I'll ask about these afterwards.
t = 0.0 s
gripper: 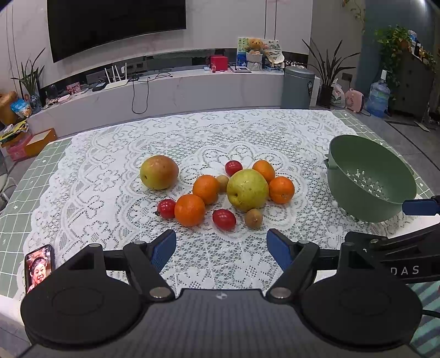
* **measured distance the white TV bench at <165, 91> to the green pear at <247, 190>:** 1.430 metres
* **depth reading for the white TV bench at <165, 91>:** 1.428 metres
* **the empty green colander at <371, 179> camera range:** 0.363 metres
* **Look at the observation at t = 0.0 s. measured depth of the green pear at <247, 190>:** 0.283 metres
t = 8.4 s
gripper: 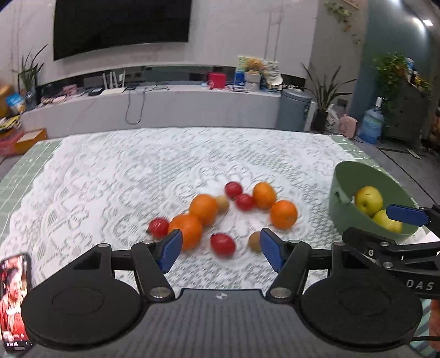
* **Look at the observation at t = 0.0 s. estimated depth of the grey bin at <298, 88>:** 1.378 metres
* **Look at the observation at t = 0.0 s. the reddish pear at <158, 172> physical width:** 0.067 metres
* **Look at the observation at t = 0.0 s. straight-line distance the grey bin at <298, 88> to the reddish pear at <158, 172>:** 1.454 metres
